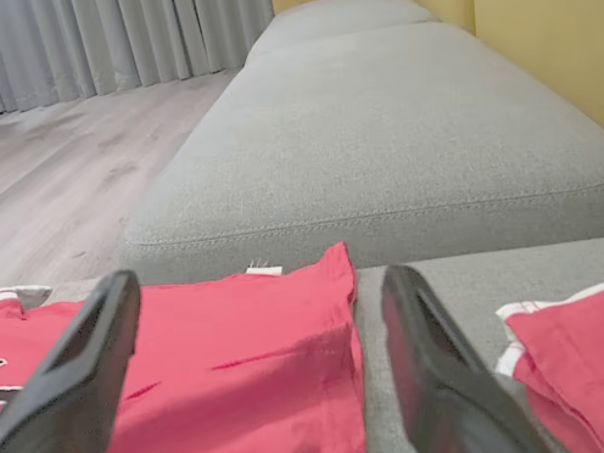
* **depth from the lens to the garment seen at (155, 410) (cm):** 25.2
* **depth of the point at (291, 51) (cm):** 141.6
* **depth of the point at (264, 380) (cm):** 26.2
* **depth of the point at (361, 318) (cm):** 34.3
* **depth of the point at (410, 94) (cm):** 82.4
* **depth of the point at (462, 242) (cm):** 56.9
